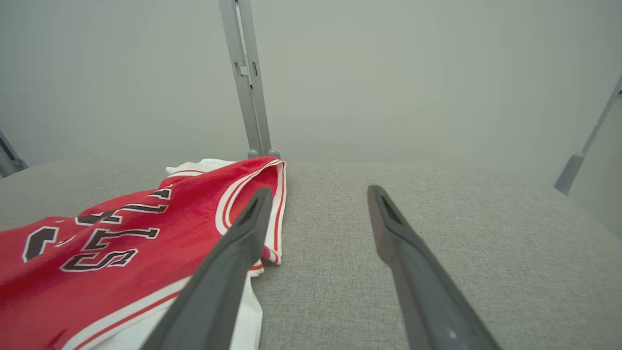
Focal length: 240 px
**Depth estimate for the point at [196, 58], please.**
Roughly 67.7 centimeters from the viewpoint.

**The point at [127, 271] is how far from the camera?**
22.9 centimeters from the camera.

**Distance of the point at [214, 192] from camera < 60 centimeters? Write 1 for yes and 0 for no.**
1

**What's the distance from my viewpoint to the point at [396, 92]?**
Maybe 66.5 centimeters.

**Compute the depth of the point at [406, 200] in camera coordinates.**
It's 32.2 centimeters away.

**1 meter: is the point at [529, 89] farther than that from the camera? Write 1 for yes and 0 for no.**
0

